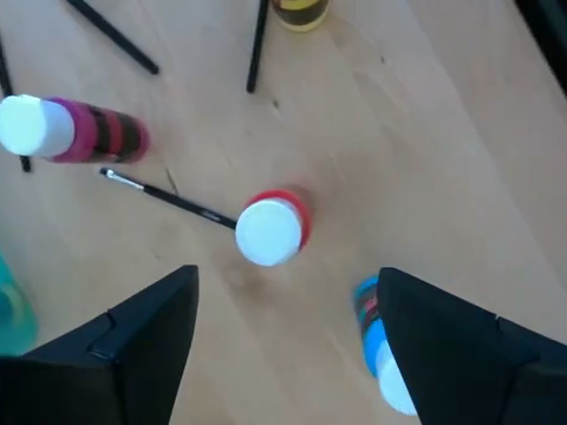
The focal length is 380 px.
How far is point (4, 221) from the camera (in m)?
0.29
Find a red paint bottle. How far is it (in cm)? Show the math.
Pixel: (57, 129)
Endpoints: (65, 162), (77, 102)
Size in the image = √((77 − 65)² + (162 − 102)²) = 61 px
Real size ≈ 3.1 cm
Depth = focal length × real size / size in the image = 380 × 3.1 / 61 = 19.3 cm
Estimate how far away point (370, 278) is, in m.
0.25
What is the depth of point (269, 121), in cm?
24.8
